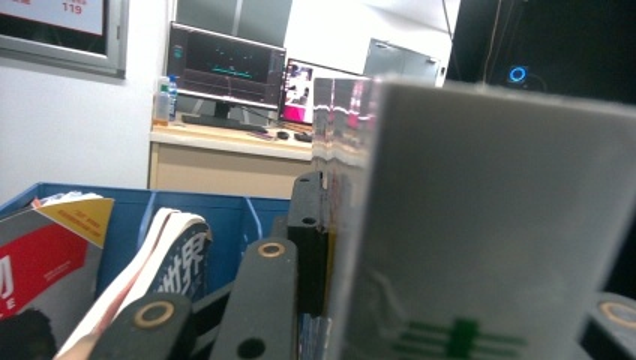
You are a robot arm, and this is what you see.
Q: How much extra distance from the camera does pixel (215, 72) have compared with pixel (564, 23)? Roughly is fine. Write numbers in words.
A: thirty-eight centimetres
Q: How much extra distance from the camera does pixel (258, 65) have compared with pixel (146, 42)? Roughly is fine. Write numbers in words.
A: fifty-six centimetres
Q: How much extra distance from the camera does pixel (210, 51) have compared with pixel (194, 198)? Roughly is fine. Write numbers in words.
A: one hundred forty-two centimetres
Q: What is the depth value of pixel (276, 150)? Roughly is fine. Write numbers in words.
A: one hundred fifty-five centimetres
